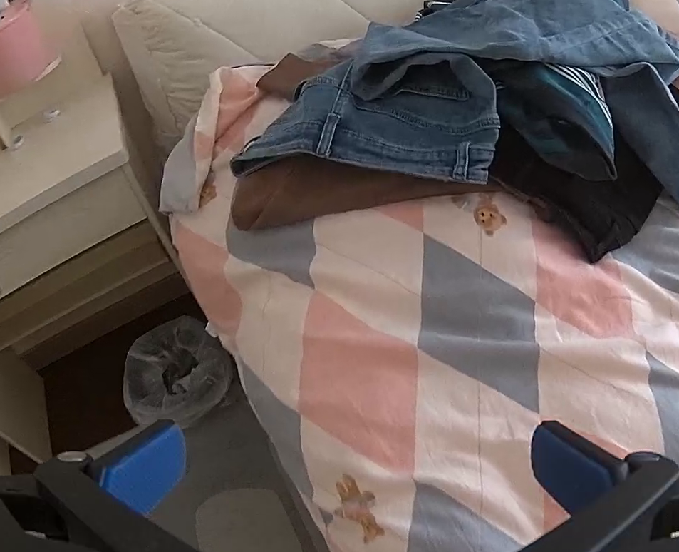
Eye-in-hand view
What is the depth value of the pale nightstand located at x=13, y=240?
Maybe 71.9 centimeters.

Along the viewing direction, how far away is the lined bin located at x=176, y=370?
I'd estimate 114.2 centimeters.

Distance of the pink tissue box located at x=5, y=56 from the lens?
Depth: 72.4 centimeters.

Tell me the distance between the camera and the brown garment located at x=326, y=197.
It's roughly 58.0 centimeters from the lens.

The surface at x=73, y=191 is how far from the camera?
The surface at x=73, y=191 sits about 72.2 centimeters away.

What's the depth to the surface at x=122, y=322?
I'd estimate 135.4 centimeters.

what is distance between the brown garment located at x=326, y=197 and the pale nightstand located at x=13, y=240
~52.0 centimeters

